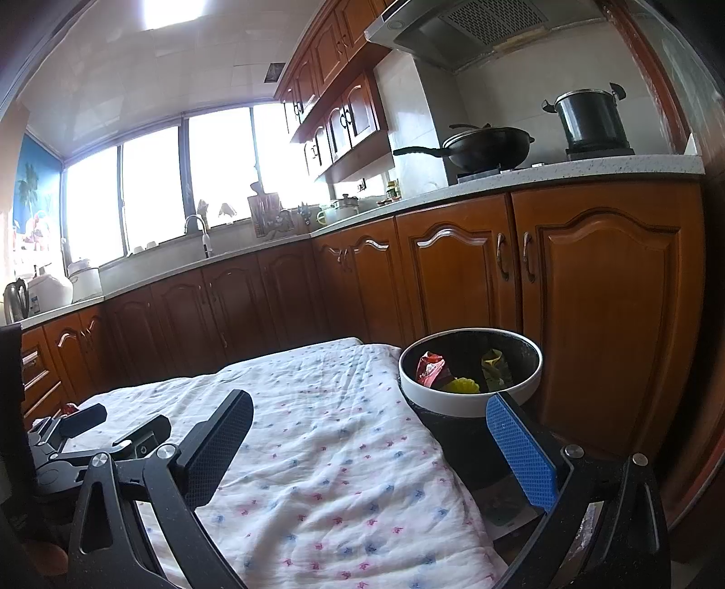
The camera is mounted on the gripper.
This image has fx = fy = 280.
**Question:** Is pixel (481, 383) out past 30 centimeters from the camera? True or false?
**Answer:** true

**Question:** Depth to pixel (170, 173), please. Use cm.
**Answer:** About 172.7 centimeters.

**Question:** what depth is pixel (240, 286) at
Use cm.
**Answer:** The camera is 154.5 centimeters from pixel (240, 286).

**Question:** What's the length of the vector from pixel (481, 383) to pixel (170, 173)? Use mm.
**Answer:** I'd say 2630 millimeters.

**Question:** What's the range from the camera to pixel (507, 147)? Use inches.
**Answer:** About 27.7 inches.

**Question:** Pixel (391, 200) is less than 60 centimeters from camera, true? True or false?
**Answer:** false

